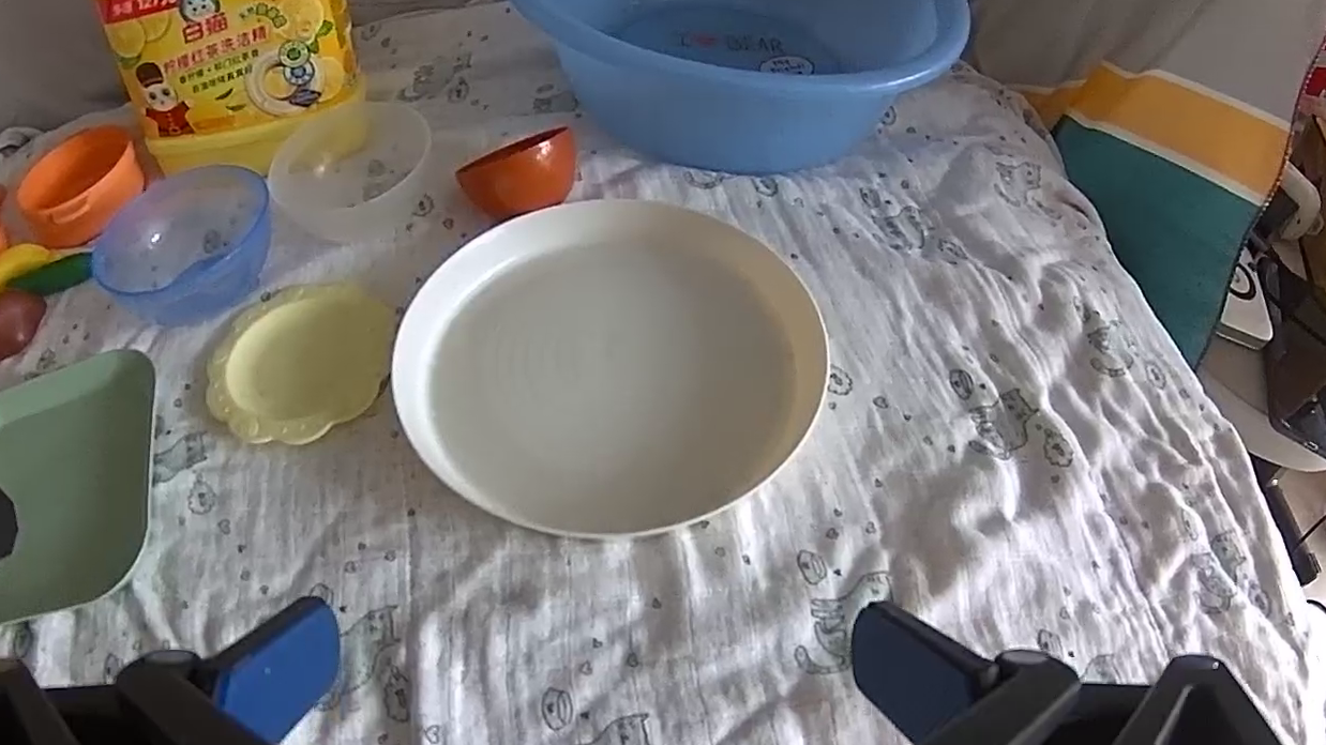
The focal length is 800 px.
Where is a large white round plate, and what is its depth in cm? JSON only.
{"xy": [612, 364], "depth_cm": 35.6}
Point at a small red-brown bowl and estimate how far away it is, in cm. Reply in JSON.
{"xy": [515, 167], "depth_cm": 38.1}
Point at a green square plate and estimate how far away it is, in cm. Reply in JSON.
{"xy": [63, 480], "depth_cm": 32.3}
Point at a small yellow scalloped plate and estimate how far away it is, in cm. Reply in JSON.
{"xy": [301, 364], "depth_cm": 36.3}
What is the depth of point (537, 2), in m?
0.371
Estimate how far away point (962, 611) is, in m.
0.274
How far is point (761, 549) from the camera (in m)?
0.297
